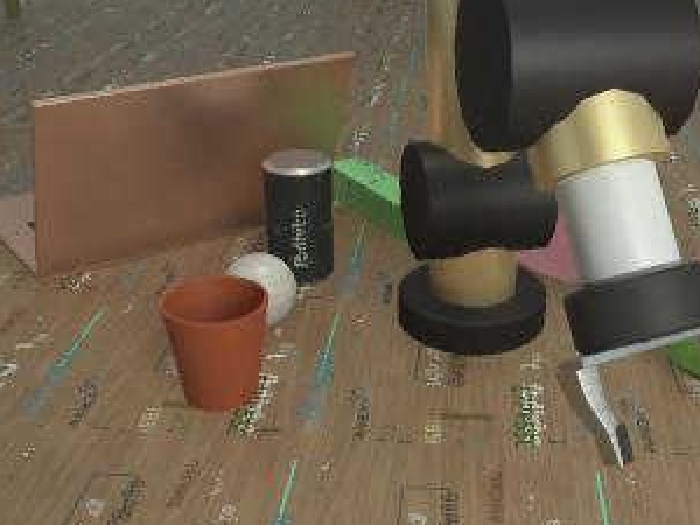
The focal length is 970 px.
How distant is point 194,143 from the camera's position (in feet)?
3.188

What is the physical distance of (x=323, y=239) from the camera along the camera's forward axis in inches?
37.68

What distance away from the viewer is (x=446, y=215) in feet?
2.604

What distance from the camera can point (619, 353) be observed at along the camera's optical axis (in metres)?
0.518

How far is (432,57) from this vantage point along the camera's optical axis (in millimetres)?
800

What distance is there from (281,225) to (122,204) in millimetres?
159

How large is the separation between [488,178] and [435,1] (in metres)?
0.151

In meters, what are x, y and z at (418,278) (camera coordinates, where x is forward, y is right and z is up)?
(0.903, 0.064, -0.015)

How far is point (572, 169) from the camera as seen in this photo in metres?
0.520

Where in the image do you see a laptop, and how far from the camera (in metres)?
[162,162], 0.965 metres

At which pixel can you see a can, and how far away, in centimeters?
[299,213], 93.5 centimeters

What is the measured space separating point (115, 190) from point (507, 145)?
20.56 inches

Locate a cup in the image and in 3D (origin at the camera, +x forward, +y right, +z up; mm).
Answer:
[218, 348], at (743, -98, -64)

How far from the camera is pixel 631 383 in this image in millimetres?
797

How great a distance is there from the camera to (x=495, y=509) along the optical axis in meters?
0.661

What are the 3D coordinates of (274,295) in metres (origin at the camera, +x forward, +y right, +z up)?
(0.863, -0.066, -0.028)
